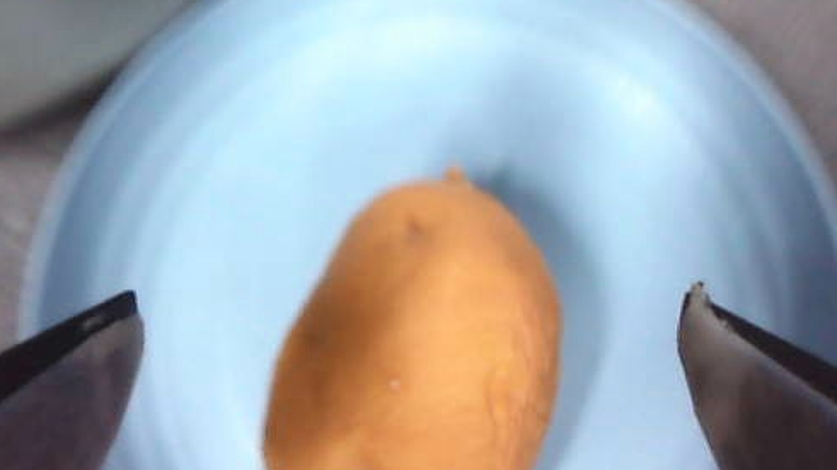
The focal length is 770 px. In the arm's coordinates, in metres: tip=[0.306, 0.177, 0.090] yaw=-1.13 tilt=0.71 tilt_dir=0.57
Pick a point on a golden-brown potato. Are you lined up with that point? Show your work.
Golden-brown potato: at (420, 377)
Going straight down, the gripper lands at: (421, 325)
Offset right in the image: about 0.000 m
Offset up in the image: about -0.010 m
Image right, in the arm's axes = (cos(yaw), sin(yaw)) = (cos(-1.13), sin(-1.13)) = (0.427, -0.904)
Image up, in the arm's axes = (-sin(yaw), cos(yaw)) = (0.904, 0.427)
Move = offset right * image right + offset up * image up = 0.000 * (0.427, -0.904) + (-0.010) * (0.904, 0.427) = (-0.009, -0.004) m
Target = tip + move = (0.306, 0.177) + (-0.009, -0.004) = (0.297, 0.173) m
Distance to move = sqrt((-0.009)^2 + (-0.004)^2) = 0.010 m
Lined up (within 0.02 m)? 0.010 < 0.02, so yes
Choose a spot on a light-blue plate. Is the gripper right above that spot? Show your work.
Light-blue plate: at (657, 135)
Going straight down, the gripper lands at: (421, 325)
Offset right in the image: about 0.059 m
Offset up in the image: about 0.057 m
Image right, in the arm's axes = (cos(yaw), sin(yaw)) = (cos(-1.13), sin(-1.13)) = (0.427, -0.904)
Image up, in the arm's axes = (-sin(yaw), cos(yaw)) = (0.904, 0.427)
Move = offset right * image right + offset up * image up = 0.059 * (0.427, -0.904) + 0.057 * (0.904, 0.427) = (0.077, -0.029) m
Target = tip + move = (0.306, 0.177) + (0.077, -0.029) = (0.383, 0.148) m
Distance to move = sqrt(0.077^2 + (-0.029)^2) = 0.082 m
Lined up (within 0.02 m)? 0.082 >= 0.02, so no
